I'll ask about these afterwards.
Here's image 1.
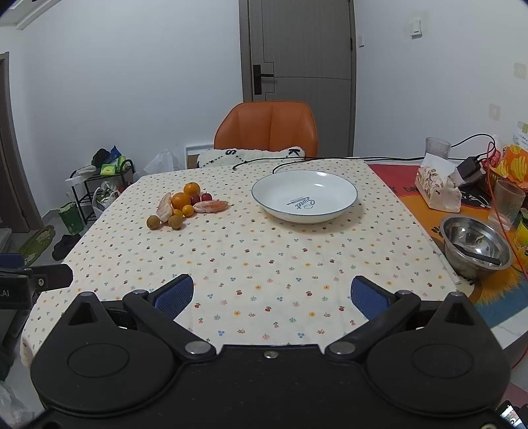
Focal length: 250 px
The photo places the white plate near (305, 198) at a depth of 50 centimetres.
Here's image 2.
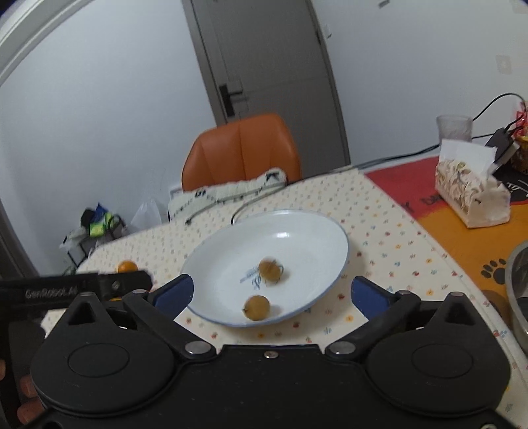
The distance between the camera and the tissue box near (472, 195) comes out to 24 centimetres.
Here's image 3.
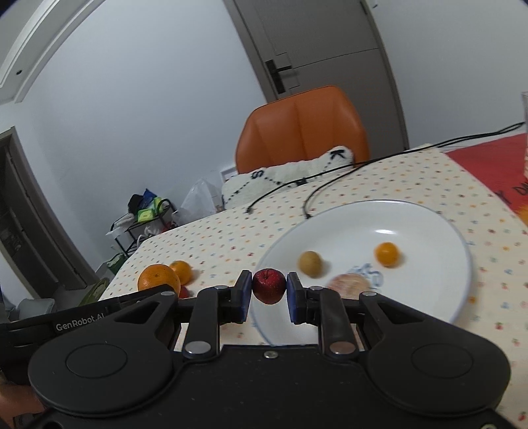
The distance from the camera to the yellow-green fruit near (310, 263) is 25 centimetres.
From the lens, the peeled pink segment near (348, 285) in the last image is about 21 centimetres away.
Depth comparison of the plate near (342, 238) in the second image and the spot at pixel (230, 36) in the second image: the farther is the spot at pixel (230, 36) in the second image.
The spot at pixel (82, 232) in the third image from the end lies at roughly 178 centimetres from the camera.
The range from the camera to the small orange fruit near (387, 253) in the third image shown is 22 centimetres.
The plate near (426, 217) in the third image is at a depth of 22 centimetres.
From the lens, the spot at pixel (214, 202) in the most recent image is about 159 centimetres away.
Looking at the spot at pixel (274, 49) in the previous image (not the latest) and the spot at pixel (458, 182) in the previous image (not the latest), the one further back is the spot at pixel (274, 49) in the previous image (not the latest).
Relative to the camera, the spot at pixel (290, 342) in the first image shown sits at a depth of 24 centimetres.
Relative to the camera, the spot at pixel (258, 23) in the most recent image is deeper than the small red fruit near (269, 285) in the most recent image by 107 centimetres.
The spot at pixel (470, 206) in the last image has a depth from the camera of 24 centimetres.
